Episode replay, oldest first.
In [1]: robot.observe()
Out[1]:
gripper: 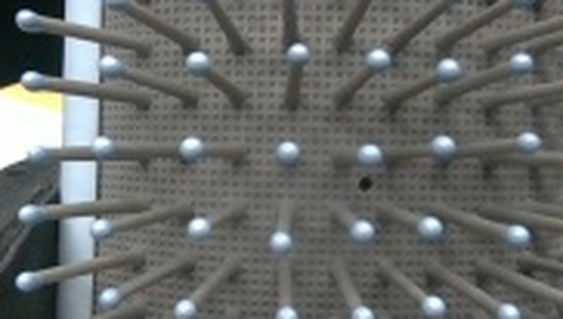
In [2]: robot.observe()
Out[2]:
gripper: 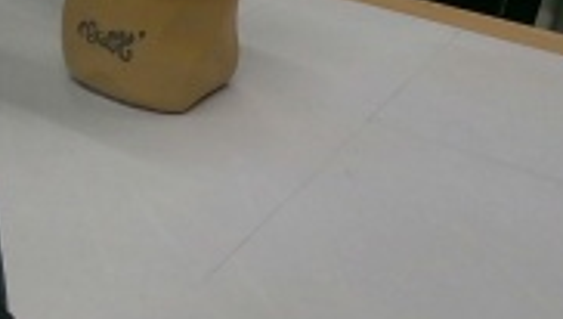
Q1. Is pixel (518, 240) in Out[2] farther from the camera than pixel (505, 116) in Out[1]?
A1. yes

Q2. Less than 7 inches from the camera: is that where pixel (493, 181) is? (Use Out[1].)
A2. yes

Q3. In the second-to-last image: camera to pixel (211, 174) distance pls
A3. 3.2 inches

